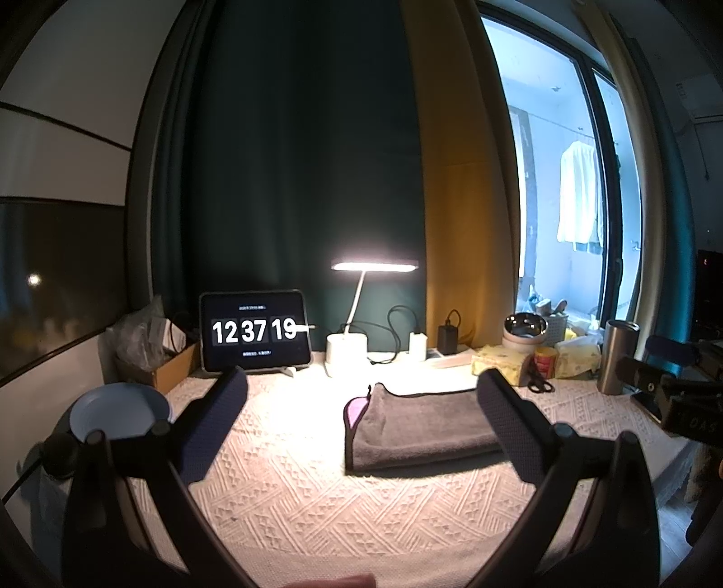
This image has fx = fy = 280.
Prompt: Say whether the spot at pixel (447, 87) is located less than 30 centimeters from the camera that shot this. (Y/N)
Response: N.

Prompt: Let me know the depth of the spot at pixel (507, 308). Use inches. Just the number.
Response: 27

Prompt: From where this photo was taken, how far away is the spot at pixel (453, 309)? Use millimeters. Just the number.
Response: 693

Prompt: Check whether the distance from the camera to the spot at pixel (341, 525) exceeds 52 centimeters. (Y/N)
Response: N.

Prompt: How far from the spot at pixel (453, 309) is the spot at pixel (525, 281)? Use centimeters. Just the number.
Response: 202

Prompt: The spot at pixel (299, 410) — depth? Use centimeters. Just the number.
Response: 45

